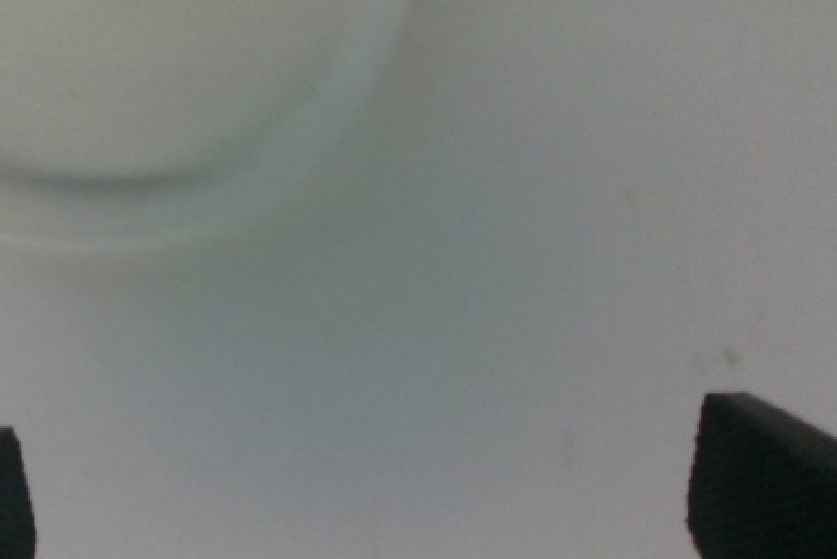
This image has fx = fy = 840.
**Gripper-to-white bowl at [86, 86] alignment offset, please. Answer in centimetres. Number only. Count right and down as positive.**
[-7.0, -3.0]

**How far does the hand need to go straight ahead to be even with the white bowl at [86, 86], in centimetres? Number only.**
14.3

